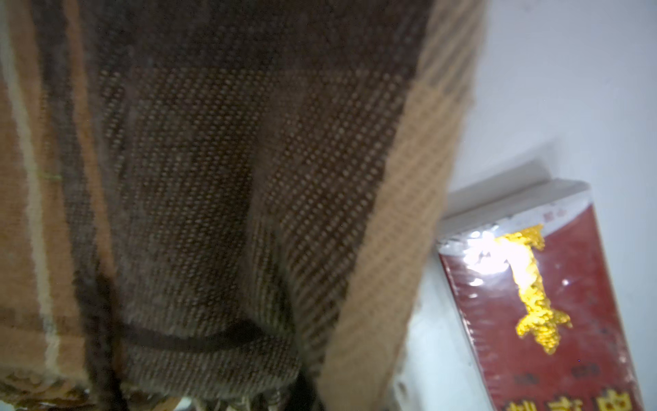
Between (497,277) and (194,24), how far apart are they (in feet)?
0.38

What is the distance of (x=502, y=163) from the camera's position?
0.08 m

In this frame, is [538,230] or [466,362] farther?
[466,362]

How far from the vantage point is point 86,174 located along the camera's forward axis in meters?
0.07

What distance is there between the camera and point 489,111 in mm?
78

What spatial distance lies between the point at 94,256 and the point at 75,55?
0.197 feet

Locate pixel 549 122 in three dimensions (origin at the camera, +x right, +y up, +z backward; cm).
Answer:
(7.3, 2.5, -7.6)

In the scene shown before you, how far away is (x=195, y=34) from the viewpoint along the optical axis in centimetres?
6.1

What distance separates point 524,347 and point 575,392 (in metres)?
0.03

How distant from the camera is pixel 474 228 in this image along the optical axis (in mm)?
75

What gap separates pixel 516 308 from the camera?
0.08 meters

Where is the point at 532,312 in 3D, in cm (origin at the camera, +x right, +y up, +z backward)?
(6.9, -3.4, -7.7)

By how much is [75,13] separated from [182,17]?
3.5 cm

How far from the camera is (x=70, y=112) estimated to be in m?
0.07

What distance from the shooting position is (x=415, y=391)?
0.10m

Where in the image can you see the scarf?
[390,226]
